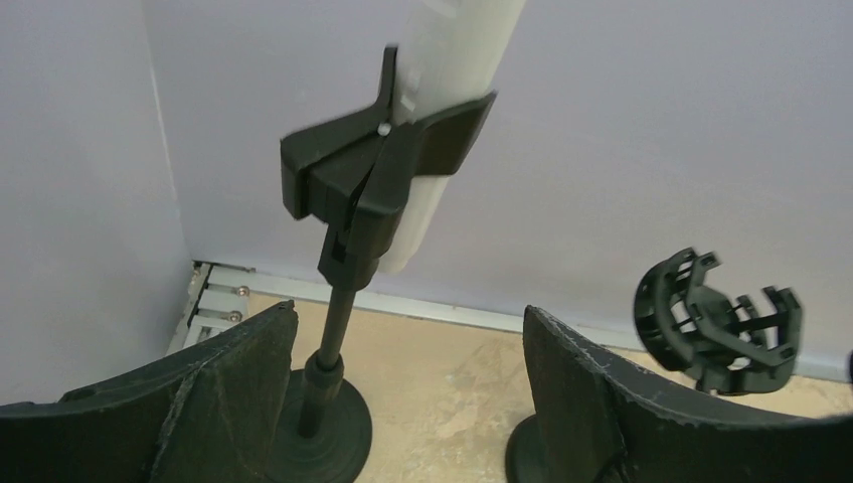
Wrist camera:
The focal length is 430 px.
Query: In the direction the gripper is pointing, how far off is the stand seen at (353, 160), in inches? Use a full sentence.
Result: Counting only the direction the gripper points, the stand seen at (353, 160) is ahead of the jaw tips by 0.9 in.
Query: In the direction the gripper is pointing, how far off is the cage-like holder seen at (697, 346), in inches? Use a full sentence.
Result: Counting only the direction the gripper points, the cage-like holder seen at (697, 346) is ahead of the jaw tips by 2.2 in.
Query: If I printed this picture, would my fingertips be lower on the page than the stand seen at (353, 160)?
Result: Yes.
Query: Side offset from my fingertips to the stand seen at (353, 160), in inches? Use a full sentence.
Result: The left/right gap between the gripper fingers and the stand seen at (353, 160) measures 0.6 in left.
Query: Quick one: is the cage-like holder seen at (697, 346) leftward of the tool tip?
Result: no
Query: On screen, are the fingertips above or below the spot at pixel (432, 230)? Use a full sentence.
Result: The fingertips appear below the spot at pixel (432, 230) in the image.
